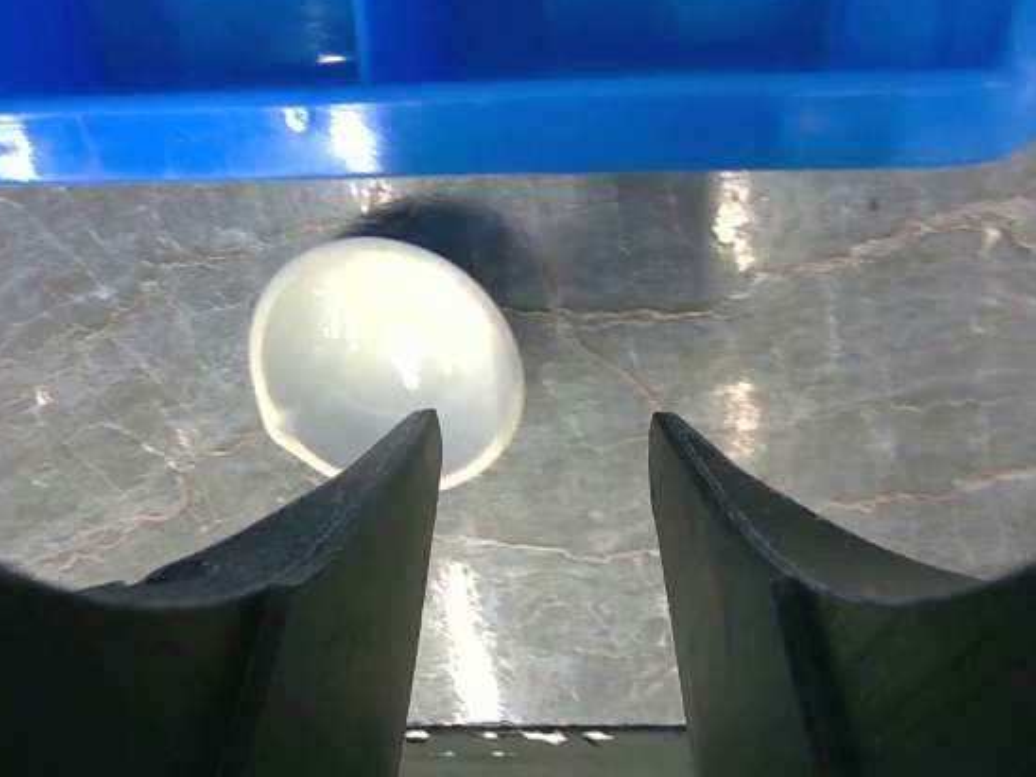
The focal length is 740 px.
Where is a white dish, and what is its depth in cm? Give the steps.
Location: (371, 331)
Edges: (250, 344), (523, 376)
Apparent size = sqrt((523 - 250)^2 + (376 - 344)^2) = 275 px
True size ≈ 6.4 cm
Distance = focal length * true size / apparent size = 740 * 6.4 / 275 = 17.2 cm
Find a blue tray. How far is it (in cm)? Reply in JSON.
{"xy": [161, 21], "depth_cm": 16.5}
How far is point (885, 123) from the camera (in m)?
0.085
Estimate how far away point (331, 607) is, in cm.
7.5
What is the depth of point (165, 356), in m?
0.200
